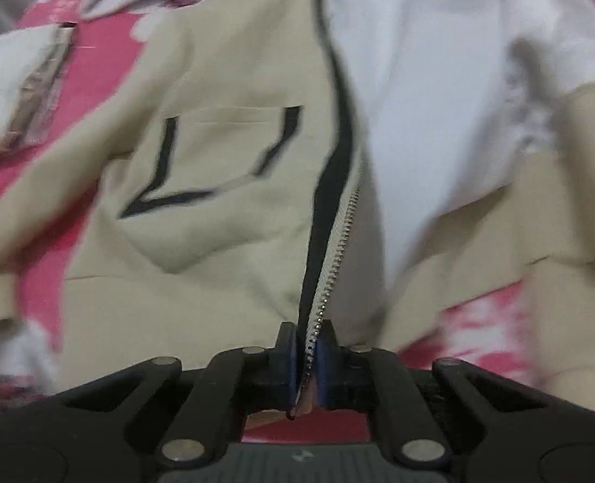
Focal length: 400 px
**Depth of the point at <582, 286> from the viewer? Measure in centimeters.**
21.3 centimeters from the camera.

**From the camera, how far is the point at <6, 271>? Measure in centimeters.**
The camera is 32.4 centimeters from the point at <6, 271>.

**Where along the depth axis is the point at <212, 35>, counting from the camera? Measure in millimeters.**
About 336 millimeters from the camera.

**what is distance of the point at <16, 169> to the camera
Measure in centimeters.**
Looks like 38.1 centimeters.

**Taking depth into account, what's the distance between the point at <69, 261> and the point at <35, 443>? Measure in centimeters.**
Just about 30.6 centimeters.

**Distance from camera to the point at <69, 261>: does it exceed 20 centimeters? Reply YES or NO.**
YES

